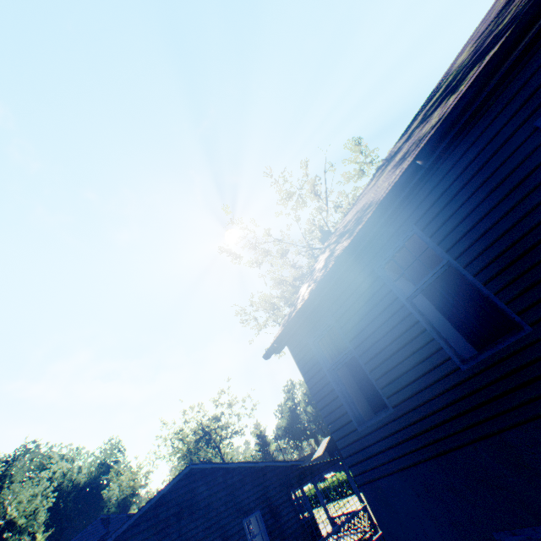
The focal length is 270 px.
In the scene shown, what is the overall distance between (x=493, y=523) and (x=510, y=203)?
428 cm

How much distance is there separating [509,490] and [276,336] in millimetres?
4996

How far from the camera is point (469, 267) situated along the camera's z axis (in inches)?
151

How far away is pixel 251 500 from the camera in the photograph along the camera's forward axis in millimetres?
14281

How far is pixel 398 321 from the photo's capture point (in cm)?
470

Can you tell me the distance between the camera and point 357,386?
583 cm

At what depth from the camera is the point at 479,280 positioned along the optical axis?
374 cm

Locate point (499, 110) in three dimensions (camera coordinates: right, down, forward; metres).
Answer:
(3.00, -2.10, 3.55)

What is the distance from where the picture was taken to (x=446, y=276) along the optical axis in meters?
4.45

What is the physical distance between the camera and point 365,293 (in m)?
5.23

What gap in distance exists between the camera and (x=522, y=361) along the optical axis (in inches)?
133

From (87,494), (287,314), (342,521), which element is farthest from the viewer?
(87,494)

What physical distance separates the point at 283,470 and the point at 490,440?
15693mm

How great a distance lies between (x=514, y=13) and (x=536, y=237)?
330 centimetres

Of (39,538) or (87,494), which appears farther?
(87,494)

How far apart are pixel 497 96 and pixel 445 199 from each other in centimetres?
137

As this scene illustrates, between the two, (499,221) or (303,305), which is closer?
(499,221)

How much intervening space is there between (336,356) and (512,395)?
329 cm

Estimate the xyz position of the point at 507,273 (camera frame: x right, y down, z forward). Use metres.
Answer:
(3.07, 0.04, 3.50)

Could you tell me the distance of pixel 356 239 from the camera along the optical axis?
192 inches

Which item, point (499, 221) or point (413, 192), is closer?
point (499, 221)

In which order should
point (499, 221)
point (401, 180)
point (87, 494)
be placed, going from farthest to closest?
point (87, 494) > point (401, 180) > point (499, 221)

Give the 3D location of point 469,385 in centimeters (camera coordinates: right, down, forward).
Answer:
(283, 163, 385)
